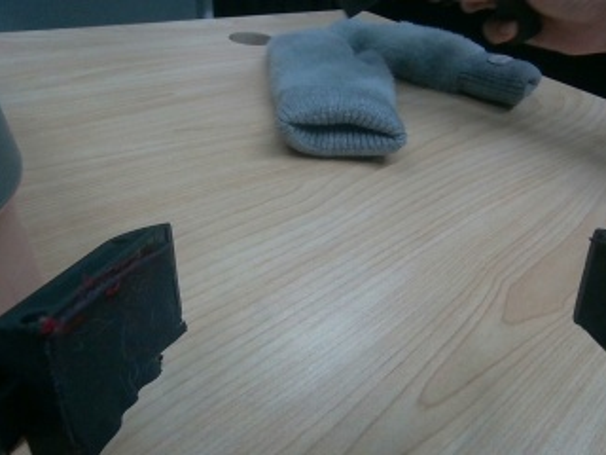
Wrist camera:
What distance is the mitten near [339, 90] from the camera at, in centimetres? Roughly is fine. The mitten near [339, 90] sits about 27 cm away.
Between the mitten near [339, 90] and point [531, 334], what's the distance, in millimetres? roughly 185 mm
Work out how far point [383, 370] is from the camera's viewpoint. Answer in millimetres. 151 mm from the camera.
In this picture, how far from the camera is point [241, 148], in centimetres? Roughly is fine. Around 27 cm.
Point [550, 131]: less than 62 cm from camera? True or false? True.
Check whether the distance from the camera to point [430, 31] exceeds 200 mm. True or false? True.
